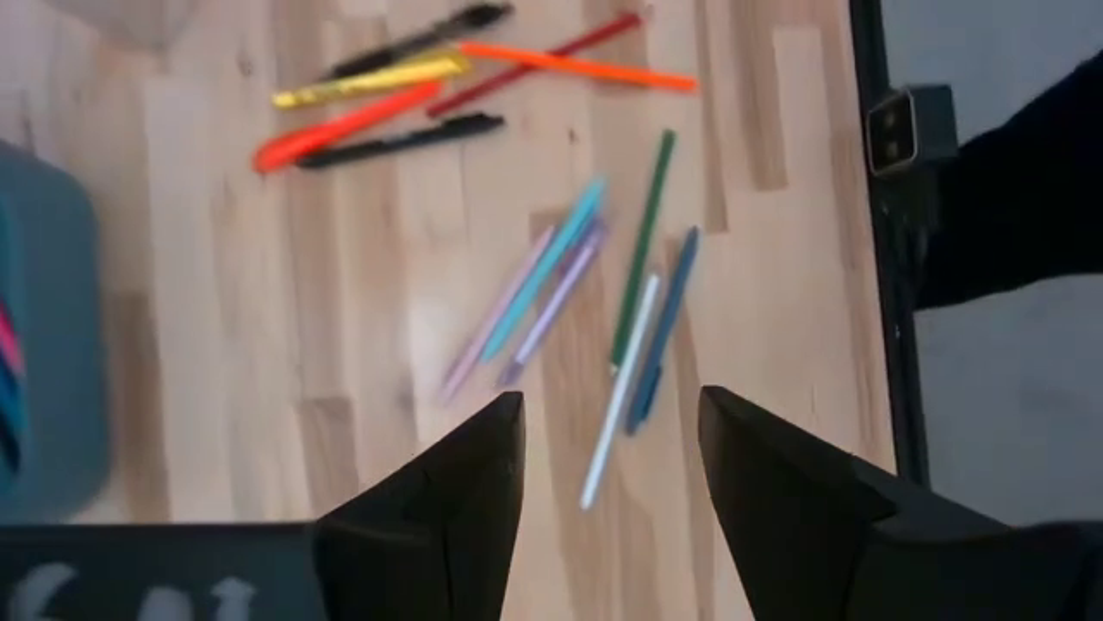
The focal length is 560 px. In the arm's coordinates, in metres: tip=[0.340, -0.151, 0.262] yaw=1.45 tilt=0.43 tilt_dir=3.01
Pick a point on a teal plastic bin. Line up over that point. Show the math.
Teal plastic bin: at (43, 328)
Spot straight below the gripper: (571, 375)
Gap right in the picture ≈ -0.309 m
Gap up in the picture ≈ 0.029 m
Picture right, in the arm's axes = (cos(yaw), sin(yaw)) = (cos(1.45), sin(1.45)) = (0.121, 0.993)
Picture up, in the arm's axes = (-sin(yaw), cos(yaw)) = (-0.993, 0.121)
Move = gap right * picture right + gap up * picture up = -0.309 * (0.121, 0.993) + 0.029 * (-0.993, 0.121) = (-0.066, -0.303) m
Target = tip + move = (0.340, -0.151) + (-0.066, -0.303) = (0.274, -0.454) m
Distance to move = sqrt((-0.066)^2 + (-0.303)^2) = 0.310 m
Already lined up (within 0.02 m)? 0.310 >= 0.02, so no
